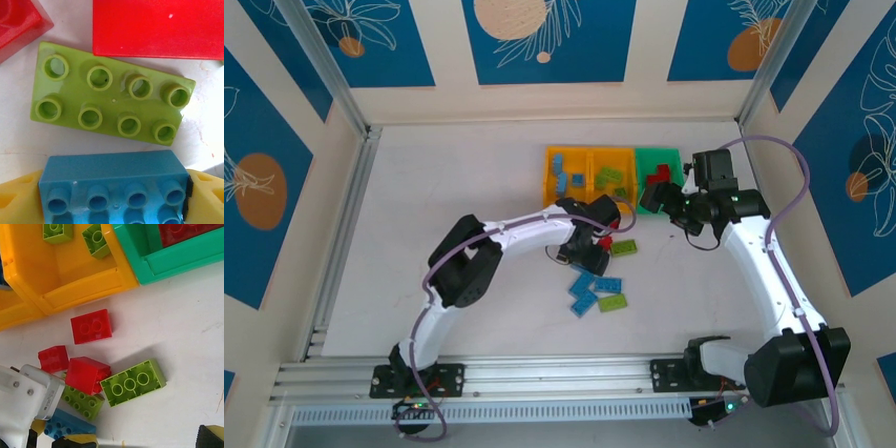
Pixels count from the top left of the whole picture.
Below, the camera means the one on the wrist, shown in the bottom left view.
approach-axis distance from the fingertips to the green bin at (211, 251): 16 cm.
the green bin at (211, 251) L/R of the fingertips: Right.
